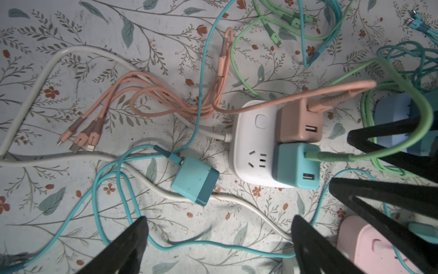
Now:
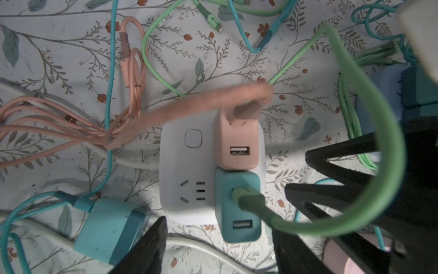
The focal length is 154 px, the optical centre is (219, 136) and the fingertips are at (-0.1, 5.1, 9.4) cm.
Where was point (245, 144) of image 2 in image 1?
[315, 125]
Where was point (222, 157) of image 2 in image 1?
[299, 131]
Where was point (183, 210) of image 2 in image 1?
[249, 172]
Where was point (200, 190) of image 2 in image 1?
[262, 159]
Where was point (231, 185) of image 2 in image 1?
[303, 150]
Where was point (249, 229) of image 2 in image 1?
[312, 180]
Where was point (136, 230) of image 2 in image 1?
[214, 181]
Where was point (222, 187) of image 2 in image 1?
[294, 152]
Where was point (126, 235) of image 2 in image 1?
[207, 183]
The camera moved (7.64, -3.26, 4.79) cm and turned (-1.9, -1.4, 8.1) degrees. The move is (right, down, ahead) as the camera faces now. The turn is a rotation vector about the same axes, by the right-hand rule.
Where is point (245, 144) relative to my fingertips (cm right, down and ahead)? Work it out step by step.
Same point in image 1: (315, 125)
Lens distortion: small
With the camera's turn undone = (315, 125) rotated by (1.9, 1.4, -8.1) degrees = (318, 106)
Disparity in x = 318 - 245 = 73 px
Pixels from centre = 318 - 219 = 99 px
Depth = (focal length * move right - pixels from centre * move ahead) / disparity = (154 * 7.64 - 99 * 4.79) / 73 = (1176.56 - 474.21) / 73 = 702.35 / 73 = 9.6 cm
Right of the camera = (x - centre x) * depth / focal length = (245 - 219) * 9.6 / 154 = 1.6 cm
Down from the camera = (y - centre y) * depth / focal length = (144 - 136) * 9.6 / 154 = 0.5 cm
From the fingertips = (right, down, depth) - fingertips = (1.6, 0.5, 9.6) - (-0.1, 5.1, 9.4) = (1.7, -4.6, 0.2) cm
If I closed now, would that point be between the fingertips? no
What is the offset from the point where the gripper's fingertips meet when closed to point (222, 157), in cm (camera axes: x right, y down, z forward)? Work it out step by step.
Same point in image 1: (299, 131)
Lens distortion: small
With the camera's turn undone = (299, 131) rotated by (1.9, 1.4, -8.1) degrees = (302, 114)
Disparity in x = 302 - 222 = 80 px
Pixels from centre = 302 - 219 = 83 px
Depth = (focal length * move right - pixels from centre * move ahead) / disparity = (154 * 7.64 - 83 * 4.79) / 80 = (1176.56 - 397.57) / 80 = 778.99 / 80 = 9.7 cm
Right of the camera ~ 0.3 cm
Down from the camera ~ 1.2 cm
From the fingertips = (right, down, depth) - fingertips = (0.3, 1.2, 9.7) - (-0.1, 5.1, 9.4) = (0.4, -3.9, 0.3) cm
If I closed now, would that point be between the fingertips? no
